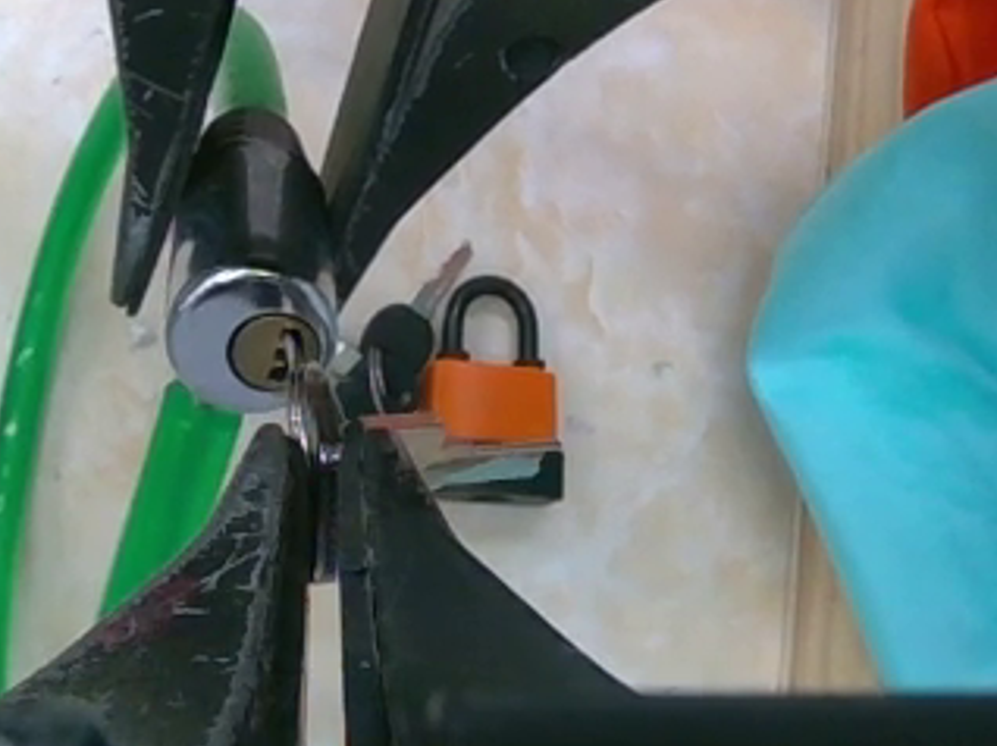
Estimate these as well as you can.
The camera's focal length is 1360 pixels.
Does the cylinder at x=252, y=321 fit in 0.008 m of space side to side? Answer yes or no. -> No
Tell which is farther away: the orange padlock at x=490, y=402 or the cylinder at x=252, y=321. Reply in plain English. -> It would be the orange padlock.
